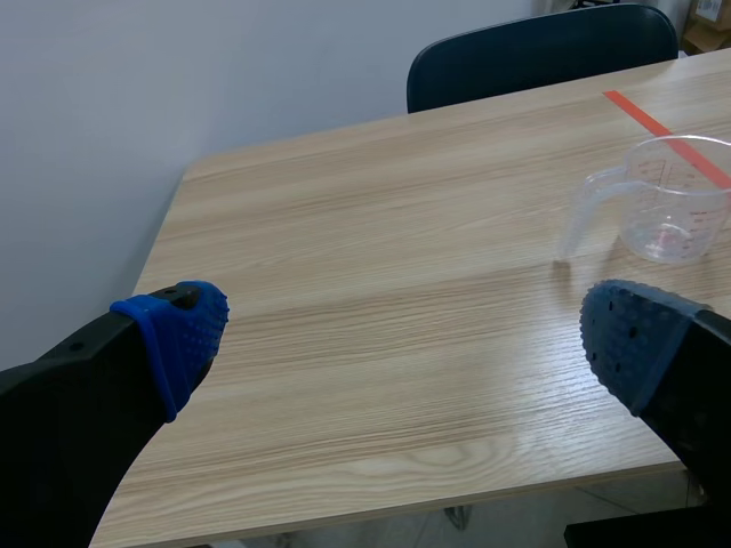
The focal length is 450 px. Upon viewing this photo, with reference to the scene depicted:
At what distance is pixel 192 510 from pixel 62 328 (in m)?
0.403

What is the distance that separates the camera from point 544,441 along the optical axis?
309 millimetres

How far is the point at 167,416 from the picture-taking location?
0.311ft

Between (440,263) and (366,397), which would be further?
(440,263)

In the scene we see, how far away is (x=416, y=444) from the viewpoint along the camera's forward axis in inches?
12.72

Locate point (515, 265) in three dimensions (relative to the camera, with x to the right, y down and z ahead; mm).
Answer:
(142, -17, 435)

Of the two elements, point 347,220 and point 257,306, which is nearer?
point 257,306

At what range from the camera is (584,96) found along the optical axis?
0.662m

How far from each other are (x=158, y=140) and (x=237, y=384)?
0.445 metres

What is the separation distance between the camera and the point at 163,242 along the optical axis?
569 millimetres

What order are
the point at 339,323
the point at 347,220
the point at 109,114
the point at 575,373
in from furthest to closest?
1. the point at 109,114
2. the point at 347,220
3. the point at 339,323
4. the point at 575,373

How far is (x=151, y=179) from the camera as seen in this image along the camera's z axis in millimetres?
660

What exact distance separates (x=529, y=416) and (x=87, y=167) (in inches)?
23.59

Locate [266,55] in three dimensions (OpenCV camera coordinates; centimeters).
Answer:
(-18.1, -40.4, 79.1)

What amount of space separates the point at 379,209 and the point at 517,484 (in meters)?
0.343

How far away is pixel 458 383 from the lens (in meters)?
0.354

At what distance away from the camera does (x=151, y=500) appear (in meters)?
0.325

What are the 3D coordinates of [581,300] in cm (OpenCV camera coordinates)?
(18.7, 1.6, 39.1)

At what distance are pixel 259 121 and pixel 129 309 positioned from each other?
798 mm

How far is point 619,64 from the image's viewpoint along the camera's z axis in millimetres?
724

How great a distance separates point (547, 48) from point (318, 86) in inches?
17.44

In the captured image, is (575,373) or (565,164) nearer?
(575,373)

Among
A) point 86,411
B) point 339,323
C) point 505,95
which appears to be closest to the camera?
point 86,411
